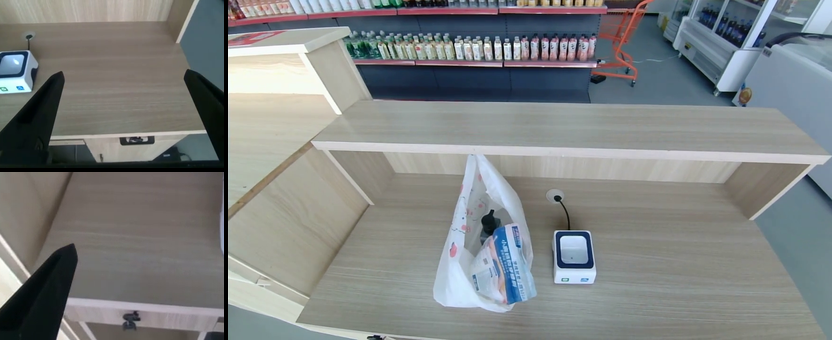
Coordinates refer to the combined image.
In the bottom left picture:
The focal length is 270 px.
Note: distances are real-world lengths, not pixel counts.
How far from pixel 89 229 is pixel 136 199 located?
111mm

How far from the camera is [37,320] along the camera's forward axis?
95 mm

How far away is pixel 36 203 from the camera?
19.35 inches

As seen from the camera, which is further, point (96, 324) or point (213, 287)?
point (96, 324)

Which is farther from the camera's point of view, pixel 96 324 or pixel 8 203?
pixel 96 324

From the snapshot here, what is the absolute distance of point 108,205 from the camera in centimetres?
52.3

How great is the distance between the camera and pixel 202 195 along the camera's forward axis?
20.24 inches

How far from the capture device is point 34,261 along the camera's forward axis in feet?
1.669

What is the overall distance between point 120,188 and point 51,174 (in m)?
0.132

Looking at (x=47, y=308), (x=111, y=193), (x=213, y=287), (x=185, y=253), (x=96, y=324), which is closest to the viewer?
(x=47, y=308)

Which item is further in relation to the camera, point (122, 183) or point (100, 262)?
point (122, 183)

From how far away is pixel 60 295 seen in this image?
114mm

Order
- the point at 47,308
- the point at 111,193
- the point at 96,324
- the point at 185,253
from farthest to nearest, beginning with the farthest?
1. the point at 96,324
2. the point at 111,193
3. the point at 185,253
4. the point at 47,308

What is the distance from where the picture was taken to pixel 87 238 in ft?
1.575

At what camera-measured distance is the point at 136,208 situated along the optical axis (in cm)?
51.1

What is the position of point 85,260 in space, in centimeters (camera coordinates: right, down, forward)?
(-4.5, 0.8, 45.3)

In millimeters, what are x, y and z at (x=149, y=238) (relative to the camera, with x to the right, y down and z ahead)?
(63, -30, 465)

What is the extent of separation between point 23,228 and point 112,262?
157mm

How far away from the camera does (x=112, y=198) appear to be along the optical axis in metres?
0.534

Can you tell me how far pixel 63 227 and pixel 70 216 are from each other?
0.028 m

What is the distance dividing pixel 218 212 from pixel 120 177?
21.6 cm

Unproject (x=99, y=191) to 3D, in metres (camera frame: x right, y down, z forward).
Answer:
(-0.027, -0.130, 0.551)

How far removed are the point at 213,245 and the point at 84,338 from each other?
541mm
